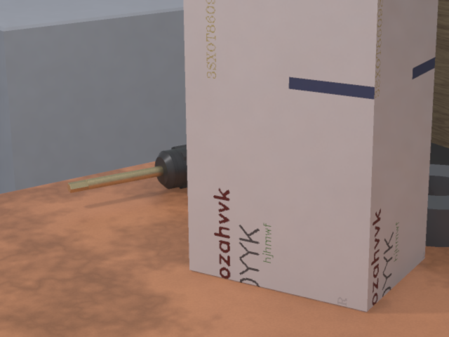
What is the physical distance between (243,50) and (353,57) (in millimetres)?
49

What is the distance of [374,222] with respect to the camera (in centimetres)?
41.4

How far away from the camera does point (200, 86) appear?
435mm

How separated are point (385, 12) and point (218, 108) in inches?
3.29

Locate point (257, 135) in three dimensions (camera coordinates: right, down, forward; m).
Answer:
(0.014, -0.014, 0.427)

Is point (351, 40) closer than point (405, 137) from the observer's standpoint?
Yes

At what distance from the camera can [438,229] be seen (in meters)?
0.487

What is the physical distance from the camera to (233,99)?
1.404ft

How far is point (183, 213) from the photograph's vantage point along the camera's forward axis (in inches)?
21.15

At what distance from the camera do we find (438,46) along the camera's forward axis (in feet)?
12.311

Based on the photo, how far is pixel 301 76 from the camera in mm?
408

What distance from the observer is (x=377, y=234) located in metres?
0.419

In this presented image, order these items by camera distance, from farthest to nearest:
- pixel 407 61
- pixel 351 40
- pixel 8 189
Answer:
pixel 8 189 > pixel 407 61 > pixel 351 40

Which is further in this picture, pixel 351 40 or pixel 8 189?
pixel 8 189

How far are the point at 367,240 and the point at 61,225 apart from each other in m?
0.178

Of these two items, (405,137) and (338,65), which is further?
(405,137)

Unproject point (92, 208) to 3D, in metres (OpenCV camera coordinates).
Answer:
(-0.070, 0.021, 0.547)

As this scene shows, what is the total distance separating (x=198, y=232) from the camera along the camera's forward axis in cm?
45.6

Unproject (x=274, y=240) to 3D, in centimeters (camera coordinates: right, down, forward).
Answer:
(2.1, 3.0, 43.6)

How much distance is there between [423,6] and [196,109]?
4.10 inches

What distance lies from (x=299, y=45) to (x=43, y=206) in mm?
204

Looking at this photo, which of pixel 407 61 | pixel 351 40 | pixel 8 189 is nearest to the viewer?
pixel 351 40
